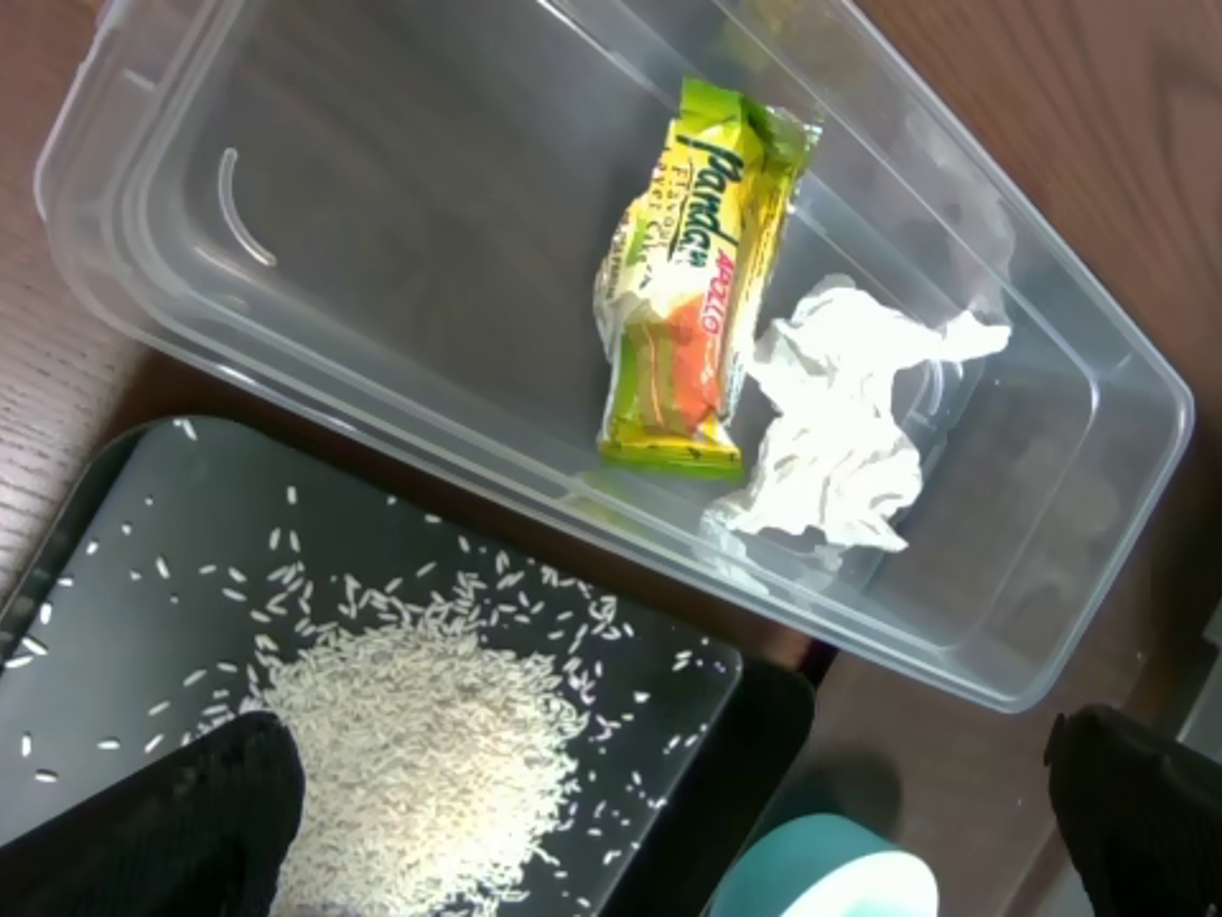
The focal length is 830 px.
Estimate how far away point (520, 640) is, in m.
0.306
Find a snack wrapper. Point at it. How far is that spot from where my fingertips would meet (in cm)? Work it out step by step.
Where the fingertips would meet: at (660, 753), depth ≈ 9.5 cm
Snack wrapper: at (688, 266), depth ≈ 25.0 cm
Forward = object depth - fingertip depth = 25.0 - 9.5 = 15.5 cm
Right of the fingertips ≈ 0.7 cm
Down from the fingertips ≈ -9.2 cm
Distance = √(forward² + right² + down²) = √(15.5² + 0.7² + (-9.2)²) = 18.0 cm
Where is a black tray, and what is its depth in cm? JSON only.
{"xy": [179, 497], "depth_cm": 23.7}
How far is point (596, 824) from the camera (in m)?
0.350
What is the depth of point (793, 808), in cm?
41.0
